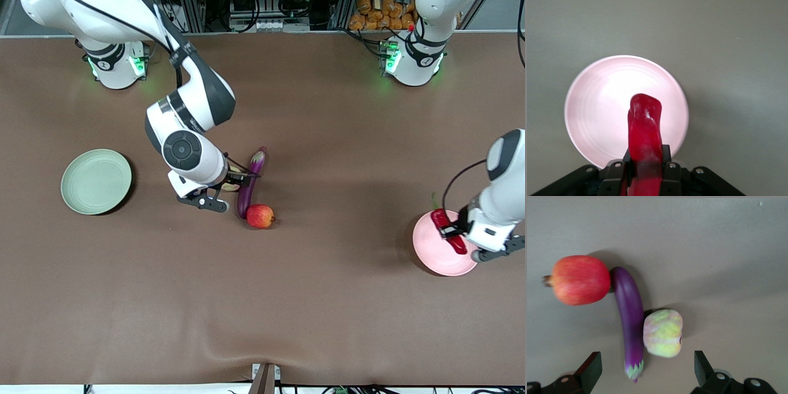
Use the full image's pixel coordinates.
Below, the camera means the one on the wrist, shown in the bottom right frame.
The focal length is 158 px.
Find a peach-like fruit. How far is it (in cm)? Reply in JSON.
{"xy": [662, 332], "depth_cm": 24.0}
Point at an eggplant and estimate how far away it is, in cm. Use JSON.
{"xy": [629, 316], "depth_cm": 25.6}
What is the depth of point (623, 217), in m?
0.232
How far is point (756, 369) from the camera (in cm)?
33.5
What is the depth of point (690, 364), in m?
0.333
